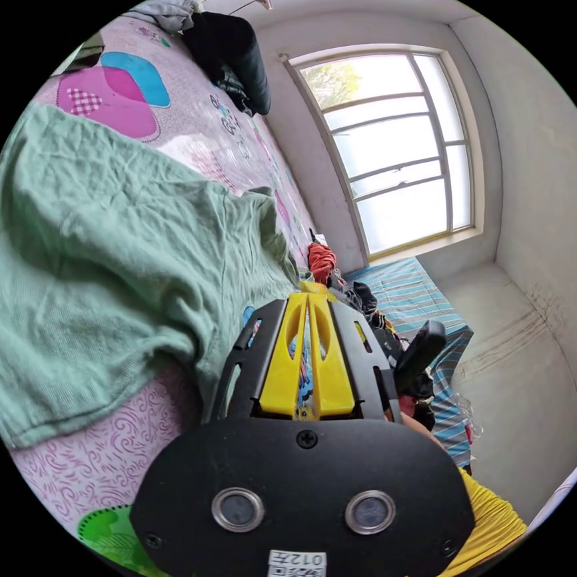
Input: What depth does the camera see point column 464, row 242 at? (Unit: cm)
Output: Point column 464, row 242 sits about 206.2 centimeters away.
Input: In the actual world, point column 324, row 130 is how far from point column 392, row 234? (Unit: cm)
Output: approx 175.3 centimeters
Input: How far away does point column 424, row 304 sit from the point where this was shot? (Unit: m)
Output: That's 1.692 meters.
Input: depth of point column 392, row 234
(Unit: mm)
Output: Depth: 2521 millimeters.
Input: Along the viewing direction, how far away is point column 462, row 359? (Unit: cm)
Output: Approximately 160.2 centimeters.
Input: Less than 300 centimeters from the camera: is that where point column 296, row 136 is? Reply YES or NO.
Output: YES.
